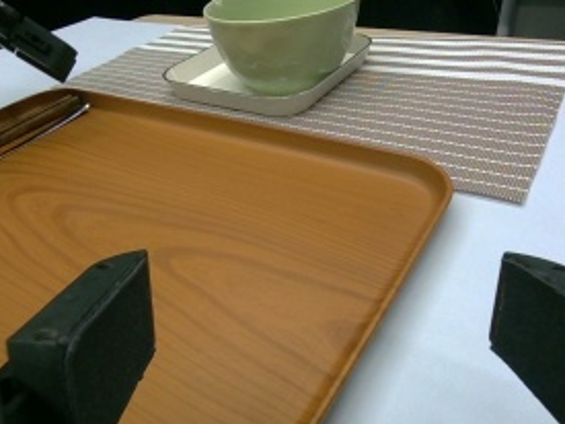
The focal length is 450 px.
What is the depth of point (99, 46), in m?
0.55
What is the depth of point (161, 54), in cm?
49.5
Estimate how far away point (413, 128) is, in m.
0.30
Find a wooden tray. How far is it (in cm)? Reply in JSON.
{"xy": [282, 221], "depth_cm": 23.8}
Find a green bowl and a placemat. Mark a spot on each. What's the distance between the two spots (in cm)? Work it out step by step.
Green bowl: at (282, 38), depth ≈ 30.9 cm
Placemat: at (450, 97), depth ≈ 33.1 cm
Difference in the image plane ≈ 13.0 cm
Depth difference = 33.1 − 30.9 = 2.2 cm
Total distance = √(difference in the image plane² + depth difference²) = √(13.0² + 2.2²) = 13.2 cm
